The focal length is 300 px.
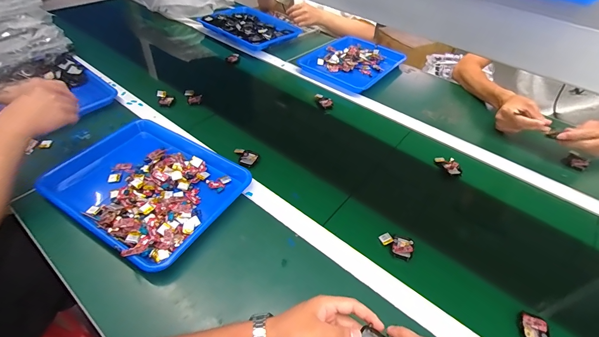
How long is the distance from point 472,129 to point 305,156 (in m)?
0.671

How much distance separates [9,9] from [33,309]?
2.418ft

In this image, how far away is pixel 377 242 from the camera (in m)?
0.539

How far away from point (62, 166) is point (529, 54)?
72.7 cm

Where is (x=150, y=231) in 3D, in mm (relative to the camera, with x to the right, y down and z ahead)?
(-245, 104, 500)

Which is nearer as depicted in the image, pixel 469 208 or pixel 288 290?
pixel 288 290

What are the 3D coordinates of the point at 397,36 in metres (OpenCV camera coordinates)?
(0.754, -1.014, 2.346)

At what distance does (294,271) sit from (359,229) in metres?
0.146

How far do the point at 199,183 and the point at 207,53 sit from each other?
2.976ft

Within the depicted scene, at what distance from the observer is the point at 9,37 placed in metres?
0.804

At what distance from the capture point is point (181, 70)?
1544mm

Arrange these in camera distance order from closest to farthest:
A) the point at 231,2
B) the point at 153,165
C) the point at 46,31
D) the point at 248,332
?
the point at 248,332, the point at 153,165, the point at 46,31, the point at 231,2

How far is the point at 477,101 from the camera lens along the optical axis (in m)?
0.896

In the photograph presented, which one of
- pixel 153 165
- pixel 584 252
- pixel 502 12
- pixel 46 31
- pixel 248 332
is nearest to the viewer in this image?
pixel 502 12

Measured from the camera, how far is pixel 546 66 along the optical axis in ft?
0.805

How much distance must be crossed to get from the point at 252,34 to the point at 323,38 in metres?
0.272

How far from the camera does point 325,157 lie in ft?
4.401

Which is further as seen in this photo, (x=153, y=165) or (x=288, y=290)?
(x=153, y=165)

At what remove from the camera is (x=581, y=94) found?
0.821 metres

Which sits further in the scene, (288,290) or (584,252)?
(584,252)

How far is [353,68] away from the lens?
952 millimetres

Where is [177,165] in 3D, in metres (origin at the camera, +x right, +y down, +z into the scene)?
(-0.243, -0.007, 0.606)

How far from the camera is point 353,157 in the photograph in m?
1.345
